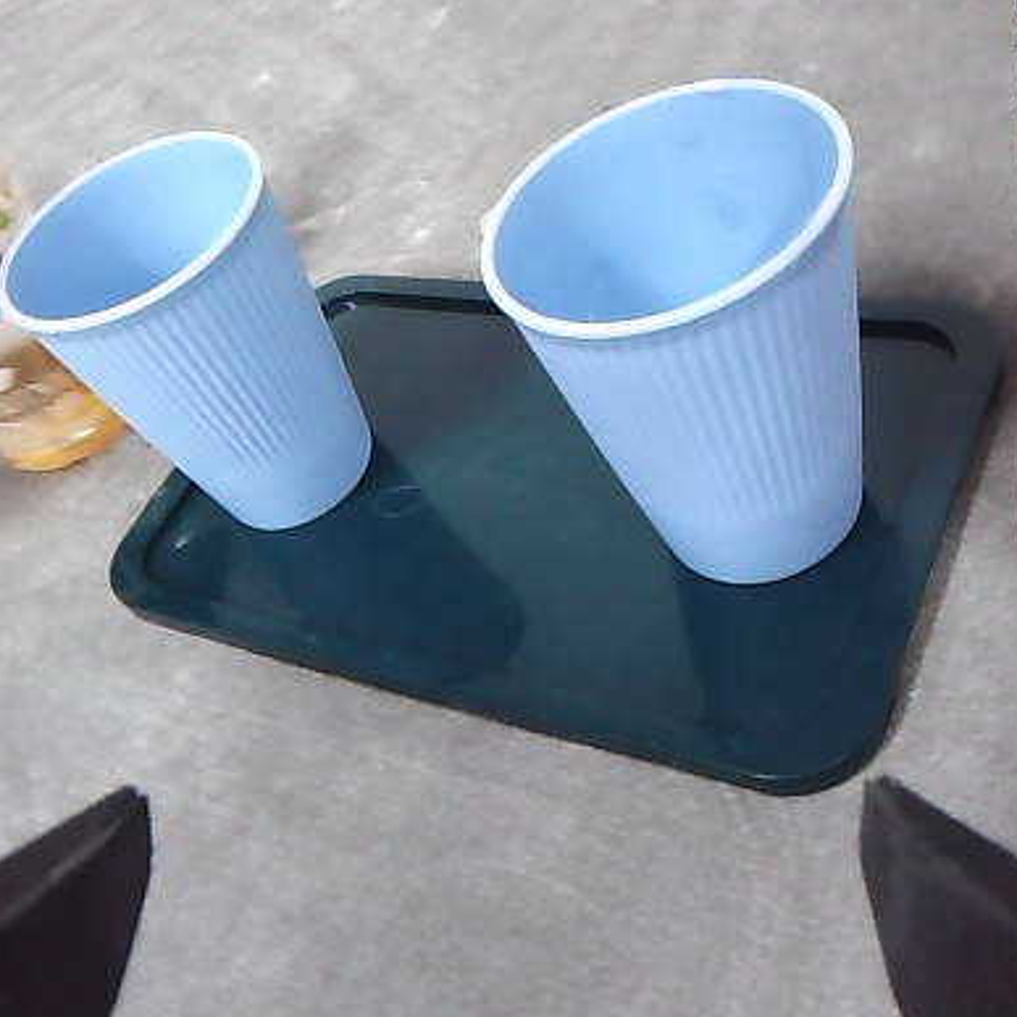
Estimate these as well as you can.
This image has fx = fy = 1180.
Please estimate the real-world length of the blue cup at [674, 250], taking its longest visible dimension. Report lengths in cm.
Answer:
Looks like 11.9 cm.
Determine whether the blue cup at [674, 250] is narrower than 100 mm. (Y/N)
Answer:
Y.
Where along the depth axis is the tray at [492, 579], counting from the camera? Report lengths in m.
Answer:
Close to 0.359 m.
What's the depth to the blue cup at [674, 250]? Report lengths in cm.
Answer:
Its depth is about 31.4 cm.
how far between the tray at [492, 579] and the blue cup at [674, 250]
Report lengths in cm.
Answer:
It's about 11.1 cm.
